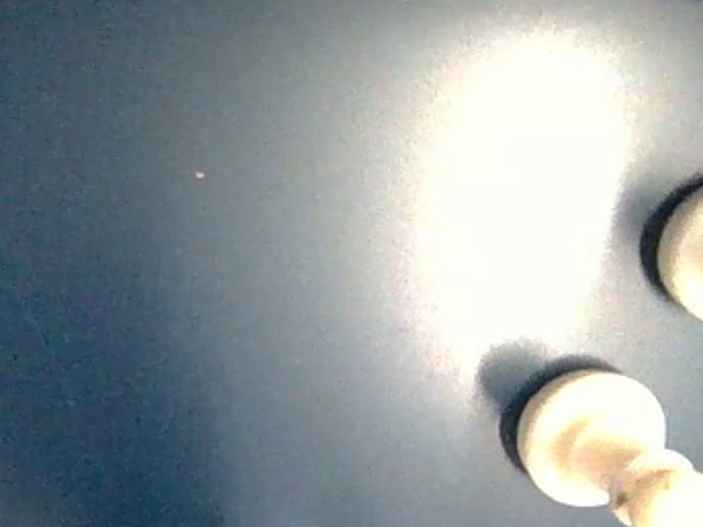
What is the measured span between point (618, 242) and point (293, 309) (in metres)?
0.036

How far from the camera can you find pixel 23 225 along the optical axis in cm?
9.0

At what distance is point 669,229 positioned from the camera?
0.104 meters

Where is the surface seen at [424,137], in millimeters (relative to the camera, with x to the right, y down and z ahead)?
(7, -13, 98)

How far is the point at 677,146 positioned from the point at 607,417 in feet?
0.098

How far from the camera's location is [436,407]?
0.105m

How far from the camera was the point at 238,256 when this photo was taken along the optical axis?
96mm

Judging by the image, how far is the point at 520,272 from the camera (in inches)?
4.08

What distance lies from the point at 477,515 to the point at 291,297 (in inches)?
1.44

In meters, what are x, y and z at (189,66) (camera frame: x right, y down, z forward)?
(-0.017, -0.020, 0.090)

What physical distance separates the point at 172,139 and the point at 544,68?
0.039 m

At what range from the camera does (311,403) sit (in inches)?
4.00

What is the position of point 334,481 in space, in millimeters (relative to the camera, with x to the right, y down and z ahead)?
(-2, 26, 105)

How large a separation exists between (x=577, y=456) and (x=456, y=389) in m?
0.015

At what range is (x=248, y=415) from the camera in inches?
3.94

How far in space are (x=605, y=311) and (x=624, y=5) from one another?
0.032 metres

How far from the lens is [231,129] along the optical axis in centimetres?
9.3

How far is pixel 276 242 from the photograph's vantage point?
3.79 inches
